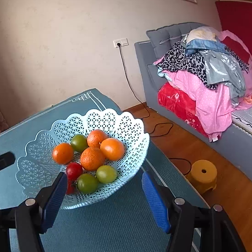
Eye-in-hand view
Estimate depth: the pale-blue openwork plastic basket at (129, 133). Report lengths in metres. Return JSON. Answer: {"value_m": 0.243}
Estimate depth: the surface at (79, 108). Report lengths in metres. Return JSON. Answer: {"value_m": 0.445}
Estimate depth: the surface at (147, 21). Report lengths in metres. Return JSON. Answer: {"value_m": 1.428}
Estimate depth: the surface at (19, 138). Report lengths in metres. Return JSON. Answer: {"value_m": 0.375}
Estimate depth: the surface at (33, 216). Report lengths in metres. Return JSON. Answer: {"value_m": 0.052}
Estimate depth: the surface at (78, 25). Report lengths in metres. Return JSON. Answer: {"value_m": 1.139}
Looking from the camera, how much further away is the surface at (57, 106) than the surface at (87, 210)? Report lengths in metres. Return JSON. Answer: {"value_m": 0.357}
